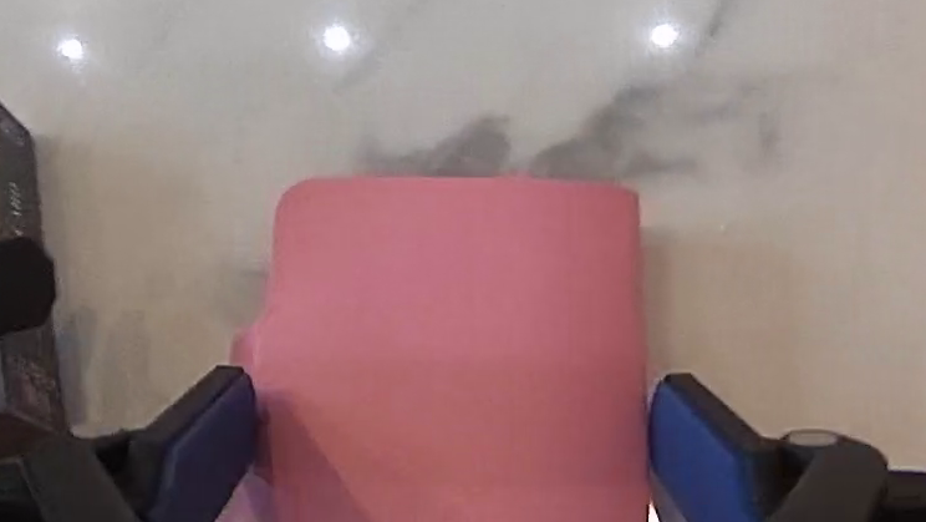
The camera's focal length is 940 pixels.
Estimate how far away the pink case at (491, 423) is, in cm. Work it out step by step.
Real size ≈ 5.7 cm
Edge pixels: (266, 423), (645, 423)
Apparent size = 645 - 266 = 379 px
Distance = focal length × real size / apparent size = 940 × 5.7 / 379 = 14.1 cm
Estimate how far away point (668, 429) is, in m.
0.128
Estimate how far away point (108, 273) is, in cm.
20.8
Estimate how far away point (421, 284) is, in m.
0.145
